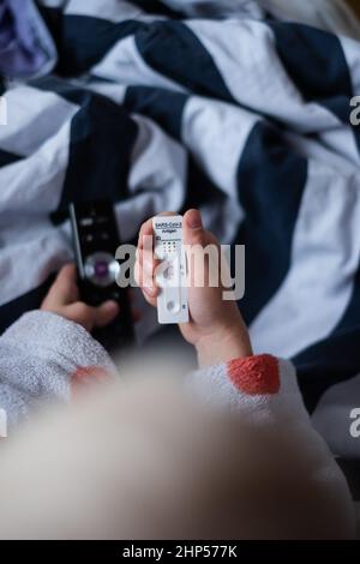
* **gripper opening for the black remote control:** 3.4 centimeters
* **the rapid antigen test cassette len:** 6.6 centimeters
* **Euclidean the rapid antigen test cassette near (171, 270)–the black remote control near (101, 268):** 16.1 centimeters
